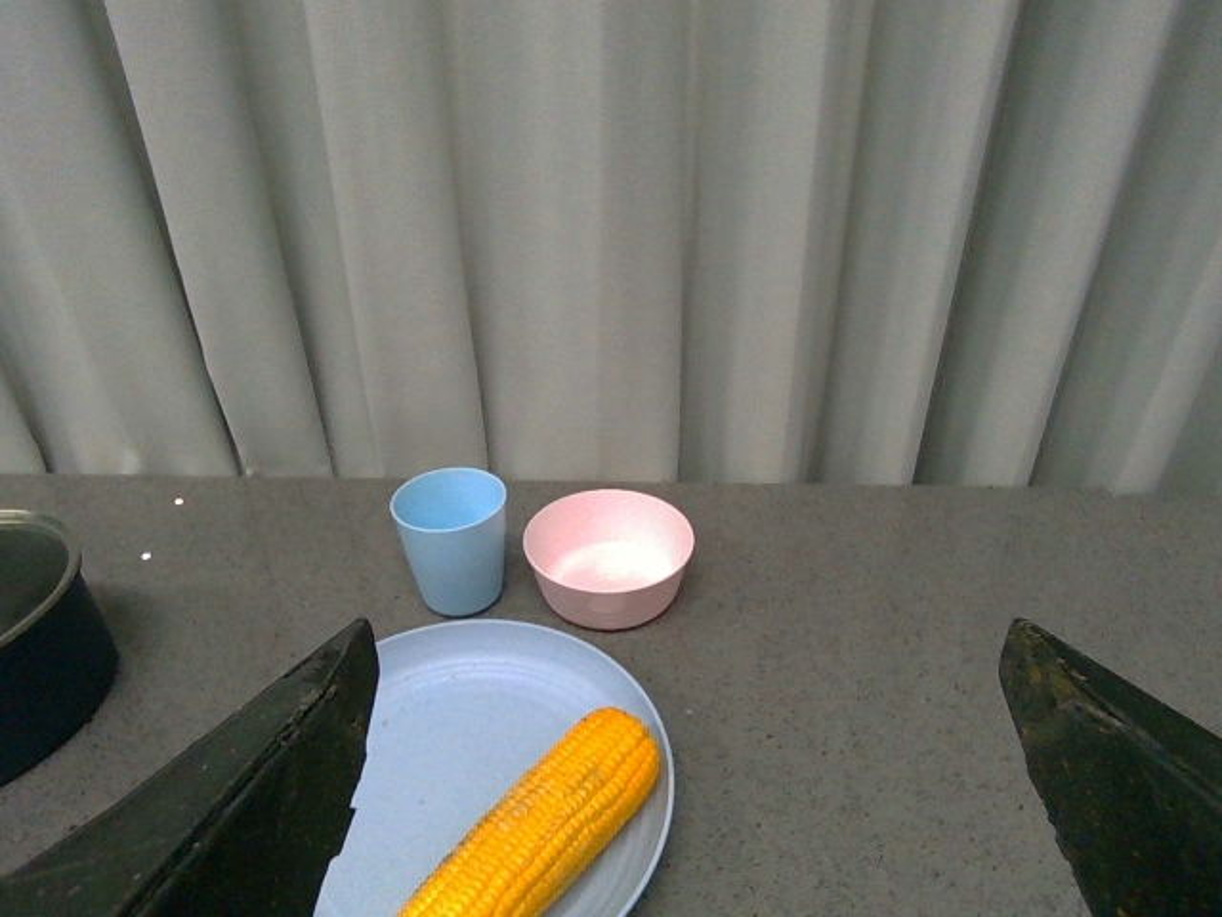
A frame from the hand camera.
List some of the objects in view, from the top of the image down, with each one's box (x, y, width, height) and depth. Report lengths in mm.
blue cup: [390, 468, 116, 149], 553 mm
pink bowl: [523, 489, 172, 141], 581 mm
black pot: [0, 510, 118, 275], 429 mm
white plate: [315, 621, 359, 296], 454 mm
yellow corn cob: [399, 707, 262, 210], 345 mm

